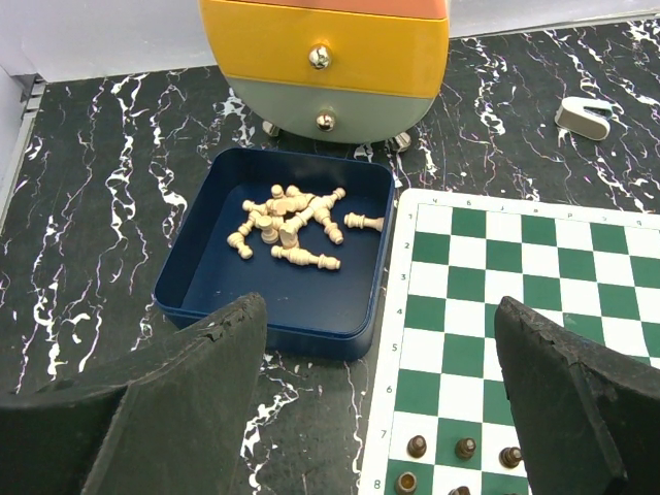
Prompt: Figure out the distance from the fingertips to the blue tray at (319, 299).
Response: That's about 11.1 inches.

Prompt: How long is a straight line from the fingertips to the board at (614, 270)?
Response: roughly 14.8 inches

